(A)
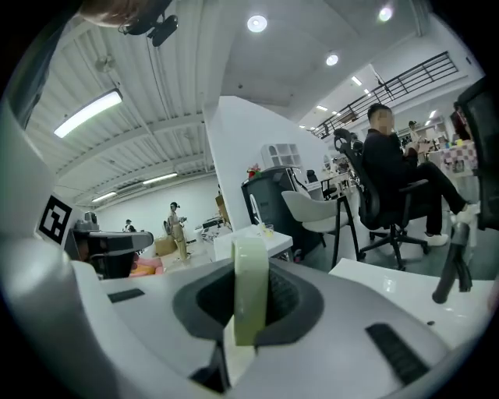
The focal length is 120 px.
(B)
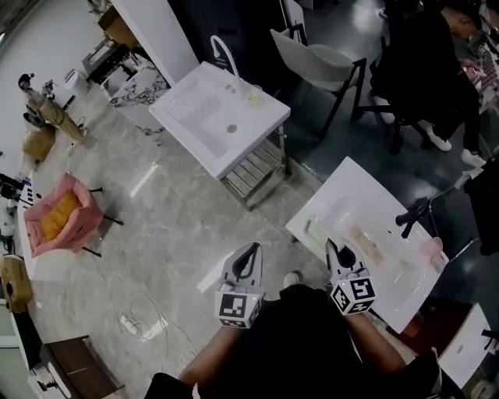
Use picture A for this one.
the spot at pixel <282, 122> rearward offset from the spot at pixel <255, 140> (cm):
42
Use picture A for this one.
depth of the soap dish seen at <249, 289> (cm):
7
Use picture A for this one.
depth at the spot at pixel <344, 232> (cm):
131
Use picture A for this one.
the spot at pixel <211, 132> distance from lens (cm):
148
